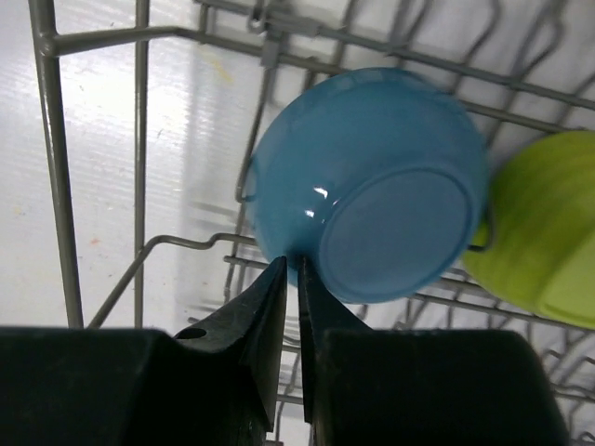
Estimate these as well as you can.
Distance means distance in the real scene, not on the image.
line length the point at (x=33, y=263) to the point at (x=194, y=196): 0.127 m.
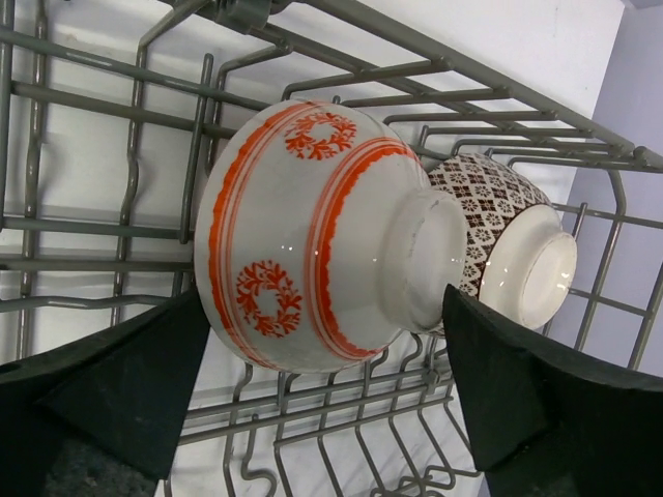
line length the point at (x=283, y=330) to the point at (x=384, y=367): 0.151 m.
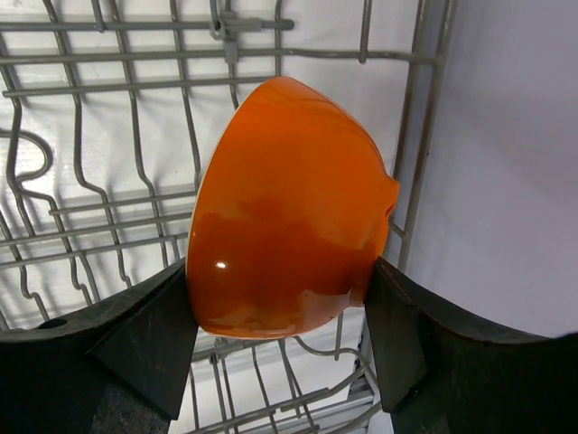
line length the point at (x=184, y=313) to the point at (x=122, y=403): 0.041 m.
